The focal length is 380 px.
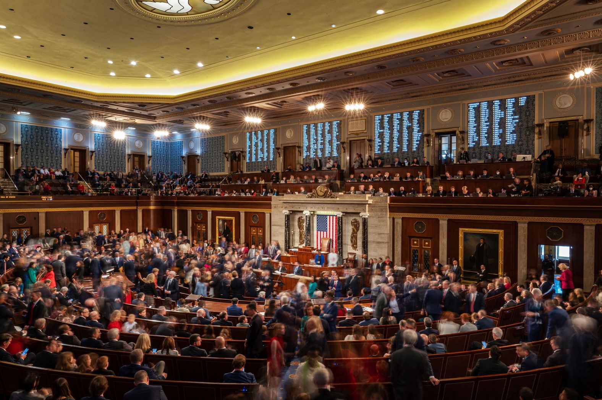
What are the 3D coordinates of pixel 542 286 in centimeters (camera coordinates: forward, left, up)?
(955, -600, -214)

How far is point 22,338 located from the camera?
19.4 feet

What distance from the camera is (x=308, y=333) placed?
223 inches

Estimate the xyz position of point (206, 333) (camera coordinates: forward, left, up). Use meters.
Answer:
(6.25, 1.53, -2.18)

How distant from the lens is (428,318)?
6.25 metres

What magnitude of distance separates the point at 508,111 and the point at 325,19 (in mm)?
8783

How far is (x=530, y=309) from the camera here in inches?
283

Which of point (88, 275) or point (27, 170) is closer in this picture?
point (88, 275)

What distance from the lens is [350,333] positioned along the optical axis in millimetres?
6879

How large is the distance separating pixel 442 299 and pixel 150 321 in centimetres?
615

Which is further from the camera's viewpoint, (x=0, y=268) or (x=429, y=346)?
(x=0, y=268)

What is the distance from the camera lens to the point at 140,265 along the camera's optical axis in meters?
12.5

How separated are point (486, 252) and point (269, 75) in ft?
37.0

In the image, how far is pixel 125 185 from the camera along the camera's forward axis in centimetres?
2395

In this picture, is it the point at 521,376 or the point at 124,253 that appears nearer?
the point at 521,376

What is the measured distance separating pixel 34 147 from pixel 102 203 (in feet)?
18.3

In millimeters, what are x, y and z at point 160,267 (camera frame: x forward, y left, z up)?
(11742, 4301, -2060)

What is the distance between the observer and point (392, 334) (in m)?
7.02

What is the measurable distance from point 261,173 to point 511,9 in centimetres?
1468

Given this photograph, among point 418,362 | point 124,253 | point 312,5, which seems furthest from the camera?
point 124,253

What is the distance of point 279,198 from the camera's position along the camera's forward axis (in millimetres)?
18391

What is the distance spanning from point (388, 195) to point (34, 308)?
12.1 m

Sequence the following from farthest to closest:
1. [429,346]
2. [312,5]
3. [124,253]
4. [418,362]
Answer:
[124,253] > [312,5] > [429,346] > [418,362]
